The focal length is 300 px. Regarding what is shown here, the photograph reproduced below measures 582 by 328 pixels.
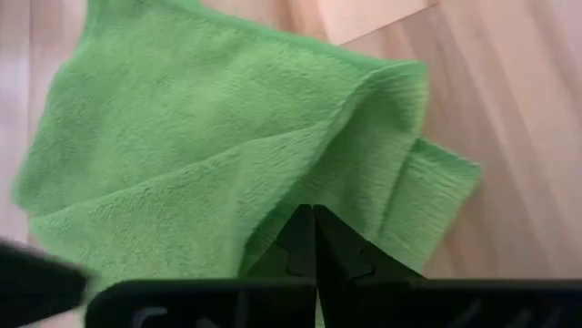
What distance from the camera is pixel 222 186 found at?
0.133m

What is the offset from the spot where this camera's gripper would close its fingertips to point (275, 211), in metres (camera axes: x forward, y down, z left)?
(0.012, 0.000, 0.016)

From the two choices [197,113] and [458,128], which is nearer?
[458,128]

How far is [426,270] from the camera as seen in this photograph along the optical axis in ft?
0.341

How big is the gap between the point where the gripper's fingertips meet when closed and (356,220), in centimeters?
1.5

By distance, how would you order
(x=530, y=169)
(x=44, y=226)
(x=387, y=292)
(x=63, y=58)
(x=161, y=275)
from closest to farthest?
1. (x=387, y=292)
2. (x=530, y=169)
3. (x=161, y=275)
4. (x=44, y=226)
5. (x=63, y=58)

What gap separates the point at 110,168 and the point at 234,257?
91mm

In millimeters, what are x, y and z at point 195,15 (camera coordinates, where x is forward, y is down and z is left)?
(153, -78, 49)

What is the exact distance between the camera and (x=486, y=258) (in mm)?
98

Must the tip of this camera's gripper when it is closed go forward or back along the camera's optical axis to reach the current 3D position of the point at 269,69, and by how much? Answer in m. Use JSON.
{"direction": "forward", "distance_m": 0.023}

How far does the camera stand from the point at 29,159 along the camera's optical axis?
17.1 centimetres

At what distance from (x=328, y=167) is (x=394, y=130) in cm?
2.8

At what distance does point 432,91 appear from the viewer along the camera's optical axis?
4.44 inches

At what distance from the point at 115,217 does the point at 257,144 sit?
86mm

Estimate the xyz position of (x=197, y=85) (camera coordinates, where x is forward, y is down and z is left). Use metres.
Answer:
(0.148, -0.040, 0.046)

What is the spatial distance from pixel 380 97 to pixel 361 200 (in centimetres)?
3.9

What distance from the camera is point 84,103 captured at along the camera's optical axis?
0.558ft

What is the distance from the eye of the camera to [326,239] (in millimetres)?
80

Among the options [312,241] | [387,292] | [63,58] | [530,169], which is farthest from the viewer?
[63,58]

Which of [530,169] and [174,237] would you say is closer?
[530,169]

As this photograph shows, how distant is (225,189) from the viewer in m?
0.132

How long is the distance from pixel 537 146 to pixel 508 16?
49 mm

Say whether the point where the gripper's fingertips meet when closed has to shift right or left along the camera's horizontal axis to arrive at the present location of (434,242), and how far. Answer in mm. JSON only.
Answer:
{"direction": "right", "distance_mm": 41}

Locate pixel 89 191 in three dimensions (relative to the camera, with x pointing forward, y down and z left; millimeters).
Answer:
(162, 14, 111)

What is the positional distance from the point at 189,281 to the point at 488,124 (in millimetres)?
111

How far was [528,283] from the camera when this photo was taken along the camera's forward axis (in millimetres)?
37

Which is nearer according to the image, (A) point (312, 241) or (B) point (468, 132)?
(A) point (312, 241)
